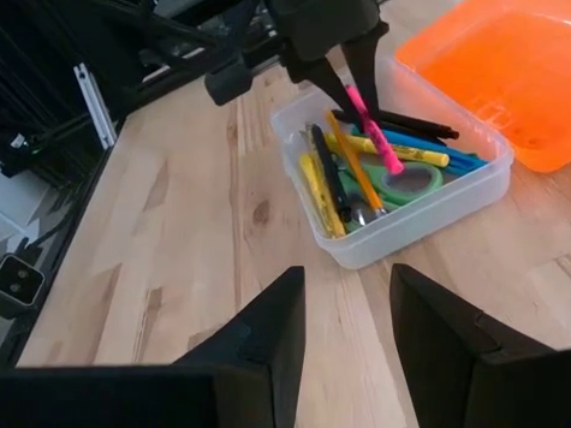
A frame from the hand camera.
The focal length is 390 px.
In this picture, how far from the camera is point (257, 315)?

Estimated at 2.9 inches.

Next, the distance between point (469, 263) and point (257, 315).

7.4 inches or so.

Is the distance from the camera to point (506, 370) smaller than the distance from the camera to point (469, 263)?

yes

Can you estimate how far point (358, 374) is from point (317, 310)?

It's about 2.0 inches.

